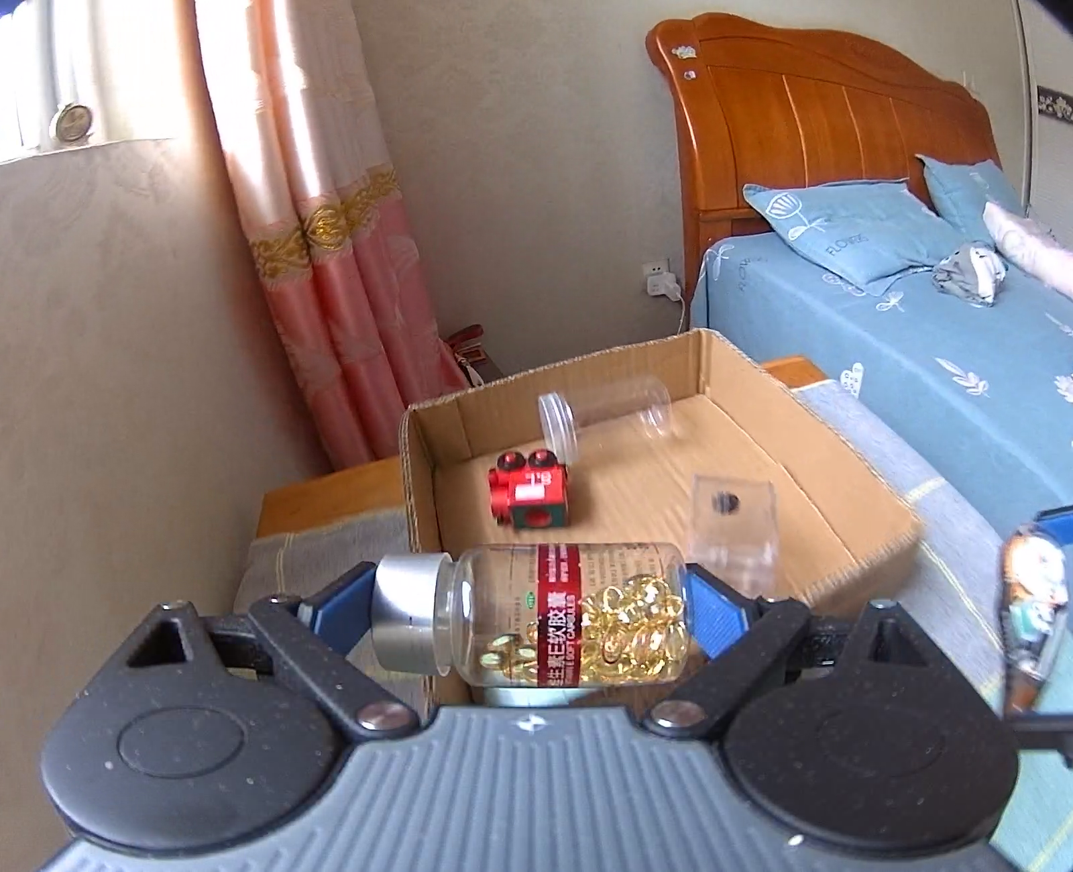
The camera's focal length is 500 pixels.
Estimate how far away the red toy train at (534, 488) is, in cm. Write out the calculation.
True size ≈ 5.0 cm
Edges: (489, 492), (566, 486)
Apparent size = √((566 − 489)² + (492 − 486)²) = 77 px
Distance = focal length × true size / apparent size = 500 × 5.0 / 77 = 32.5 cm
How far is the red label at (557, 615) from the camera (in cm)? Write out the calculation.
True size ≈ 1.1 cm
Edges: (538, 616), (581, 615)
Apparent size = √((581 − 538)² + (616 − 615)²) = 43 px
Distance = focal length × true size / apparent size = 500 × 1.1 / 43 = 12.8 cm
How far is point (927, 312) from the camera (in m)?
0.728
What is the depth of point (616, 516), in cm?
32.5
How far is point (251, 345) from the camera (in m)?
0.517
